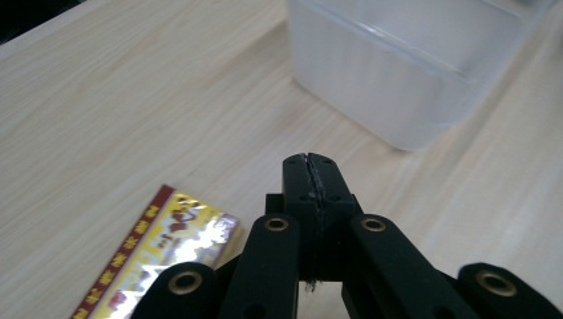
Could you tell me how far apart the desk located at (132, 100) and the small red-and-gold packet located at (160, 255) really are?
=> 14.9 cm.
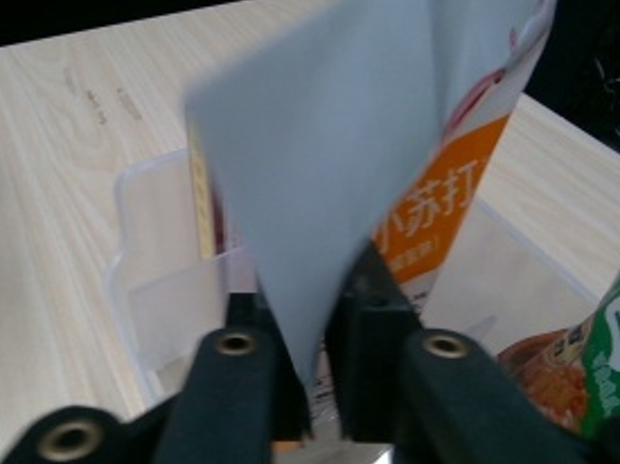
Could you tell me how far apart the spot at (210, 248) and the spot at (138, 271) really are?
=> 3.7 cm.
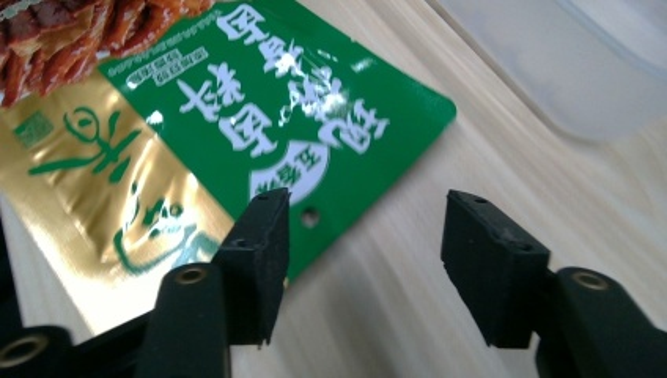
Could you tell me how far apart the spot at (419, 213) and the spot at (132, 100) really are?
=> 13.9 cm.
